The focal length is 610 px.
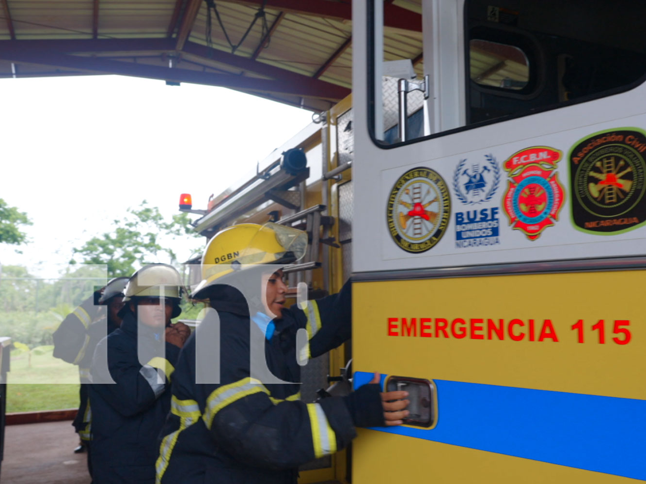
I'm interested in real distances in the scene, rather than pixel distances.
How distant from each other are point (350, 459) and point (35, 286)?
38.5 feet

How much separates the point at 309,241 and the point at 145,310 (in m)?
1.06

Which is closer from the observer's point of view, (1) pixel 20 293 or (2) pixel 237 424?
(2) pixel 237 424

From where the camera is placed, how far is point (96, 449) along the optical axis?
313cm

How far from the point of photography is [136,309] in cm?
331

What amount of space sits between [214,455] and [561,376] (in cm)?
127

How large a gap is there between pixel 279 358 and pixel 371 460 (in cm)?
59

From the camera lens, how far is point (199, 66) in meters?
13.1

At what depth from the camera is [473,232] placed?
1681 mm

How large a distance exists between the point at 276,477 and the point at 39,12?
33.5 feet

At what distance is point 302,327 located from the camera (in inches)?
102

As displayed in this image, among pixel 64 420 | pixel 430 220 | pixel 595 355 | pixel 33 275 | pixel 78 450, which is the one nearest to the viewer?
pixel 595 355

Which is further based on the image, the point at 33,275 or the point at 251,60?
the point at 33,275

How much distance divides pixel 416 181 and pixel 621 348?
2.36 feet

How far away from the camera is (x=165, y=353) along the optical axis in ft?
10.7

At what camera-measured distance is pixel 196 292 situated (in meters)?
2.39

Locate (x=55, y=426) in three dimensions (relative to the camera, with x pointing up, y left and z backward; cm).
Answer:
(-271, 393, -880)

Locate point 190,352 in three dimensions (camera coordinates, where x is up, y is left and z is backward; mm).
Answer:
(-420, 506, -2296)

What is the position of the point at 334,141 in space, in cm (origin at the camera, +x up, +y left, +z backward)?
(63, -7, -375)

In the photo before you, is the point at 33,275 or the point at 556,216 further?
the point at 33,275

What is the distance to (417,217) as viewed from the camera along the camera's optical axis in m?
1.81

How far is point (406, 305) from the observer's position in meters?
1.81

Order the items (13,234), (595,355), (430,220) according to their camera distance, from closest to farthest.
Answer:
(595,355) < (430,220) < (13,234)
